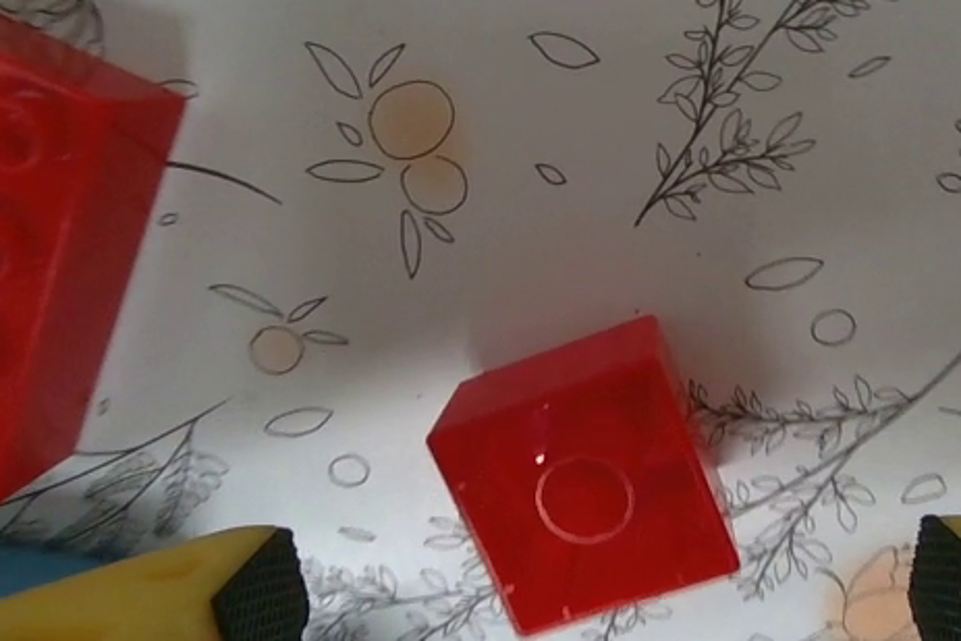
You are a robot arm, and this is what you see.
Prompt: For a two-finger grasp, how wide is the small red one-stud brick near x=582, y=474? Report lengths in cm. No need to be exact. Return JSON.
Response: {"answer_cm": 3}

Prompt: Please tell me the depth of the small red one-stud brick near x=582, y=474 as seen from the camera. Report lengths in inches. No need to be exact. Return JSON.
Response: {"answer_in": 4}

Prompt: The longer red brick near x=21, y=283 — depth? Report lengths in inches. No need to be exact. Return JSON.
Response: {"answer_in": 4}

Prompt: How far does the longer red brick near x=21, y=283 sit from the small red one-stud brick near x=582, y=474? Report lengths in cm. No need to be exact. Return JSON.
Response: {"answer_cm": 8}

